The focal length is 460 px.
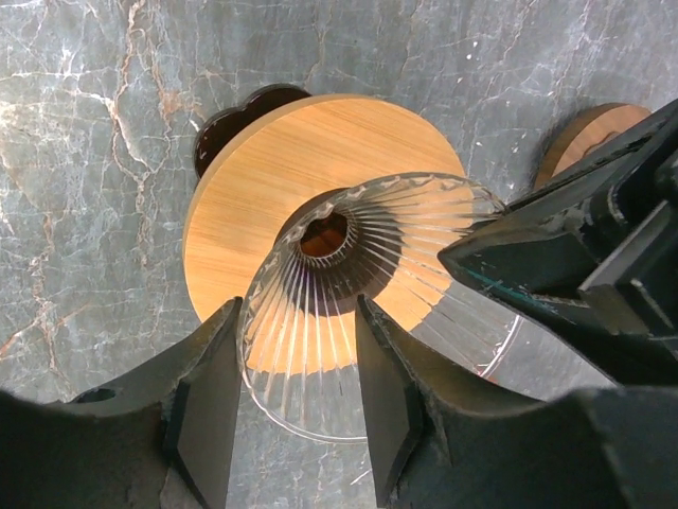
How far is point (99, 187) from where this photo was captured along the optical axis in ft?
0.735

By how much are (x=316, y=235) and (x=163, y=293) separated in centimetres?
11.9

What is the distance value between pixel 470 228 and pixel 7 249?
0.729ft

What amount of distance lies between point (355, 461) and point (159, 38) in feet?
1.194

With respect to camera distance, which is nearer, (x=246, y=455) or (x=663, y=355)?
(x=663, y=355)

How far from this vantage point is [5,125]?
19.6cm

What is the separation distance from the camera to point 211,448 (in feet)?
0.285

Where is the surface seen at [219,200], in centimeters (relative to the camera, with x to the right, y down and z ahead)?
(-4.1, -1.8, 15.3)

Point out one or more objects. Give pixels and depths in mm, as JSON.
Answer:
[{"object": "dripper", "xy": [368, 234], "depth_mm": 200}]

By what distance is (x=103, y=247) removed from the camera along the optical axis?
238 millimetres

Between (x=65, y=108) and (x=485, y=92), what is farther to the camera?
(x=485, y=92)

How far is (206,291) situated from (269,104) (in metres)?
0.114

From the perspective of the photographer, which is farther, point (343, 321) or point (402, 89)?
point (402, 89)

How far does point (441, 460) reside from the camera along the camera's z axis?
54mm

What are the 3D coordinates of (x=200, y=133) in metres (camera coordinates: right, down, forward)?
(-0.072, -0.063, 0.233)

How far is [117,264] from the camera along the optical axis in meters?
0.245

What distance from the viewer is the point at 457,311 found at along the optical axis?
0.663ft

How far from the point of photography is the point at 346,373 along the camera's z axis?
191 mm
